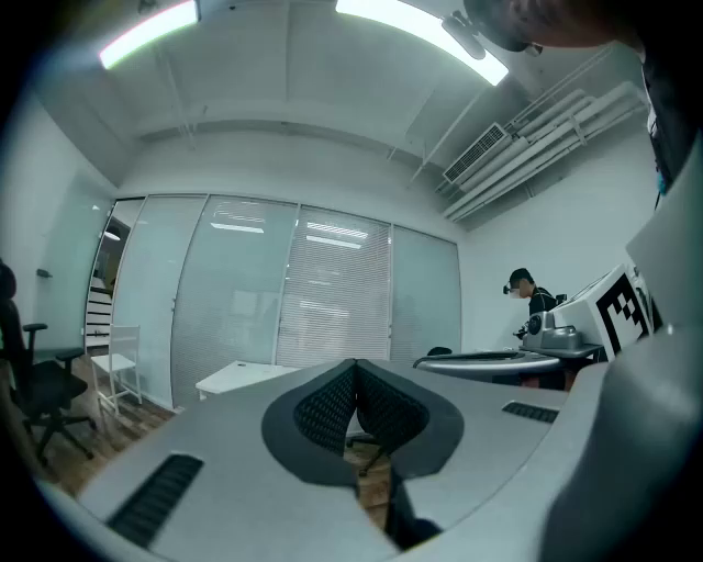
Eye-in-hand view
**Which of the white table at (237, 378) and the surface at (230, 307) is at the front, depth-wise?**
The white table at (237, 378) is nearer.

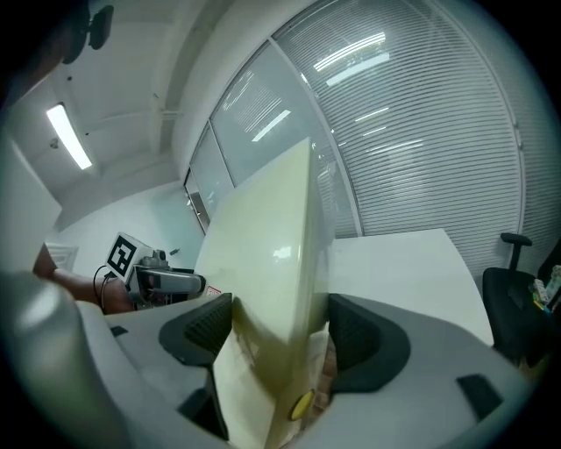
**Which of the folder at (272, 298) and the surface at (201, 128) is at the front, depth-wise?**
The folder at (272, 298) is nearer.

